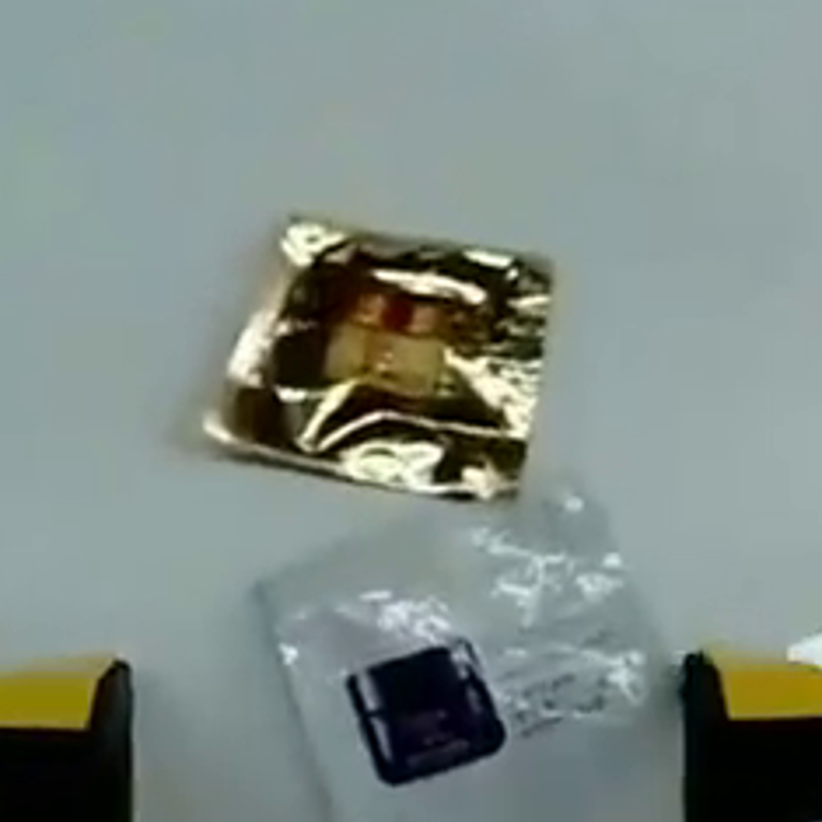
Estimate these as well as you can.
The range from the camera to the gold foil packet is 15.5 cm.
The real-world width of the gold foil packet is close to 6.4 cm.
